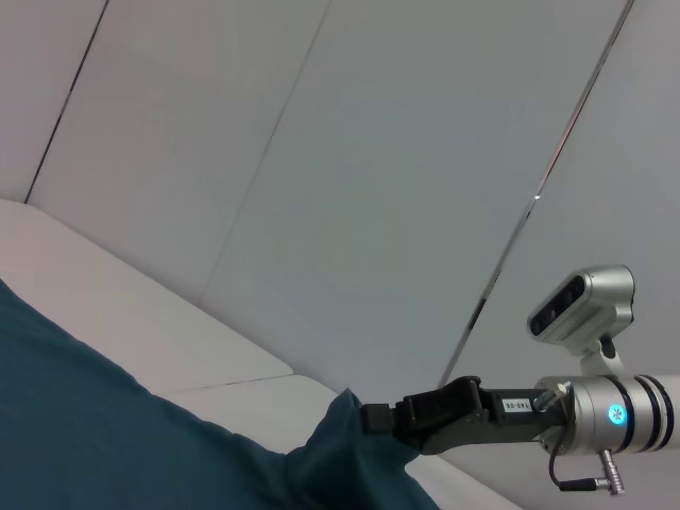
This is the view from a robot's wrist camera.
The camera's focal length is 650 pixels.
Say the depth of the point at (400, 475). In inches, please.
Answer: 20.1 inches.
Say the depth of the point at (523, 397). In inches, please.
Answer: 18.7 inches.
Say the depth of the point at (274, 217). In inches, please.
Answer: 37.5 inches.
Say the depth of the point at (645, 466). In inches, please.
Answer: 28.9 inches.
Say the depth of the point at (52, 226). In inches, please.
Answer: 41.3 inches.
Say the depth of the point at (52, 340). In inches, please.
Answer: 24.1 inches.
